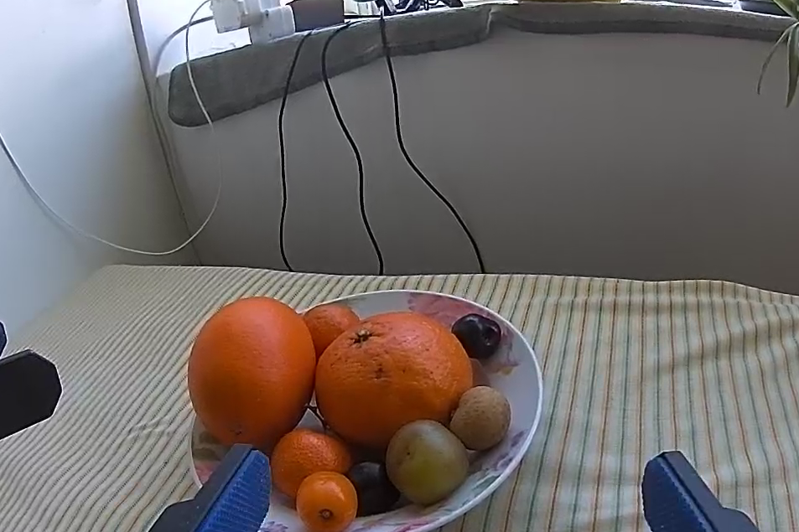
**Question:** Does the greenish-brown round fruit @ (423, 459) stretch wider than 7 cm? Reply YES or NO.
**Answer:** NO

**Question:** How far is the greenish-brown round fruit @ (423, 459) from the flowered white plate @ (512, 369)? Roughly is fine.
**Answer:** distance from the greenish-brown round fruit @ (423, 459) to the flowered white plate @ (512, 369) is roughly 8 cm

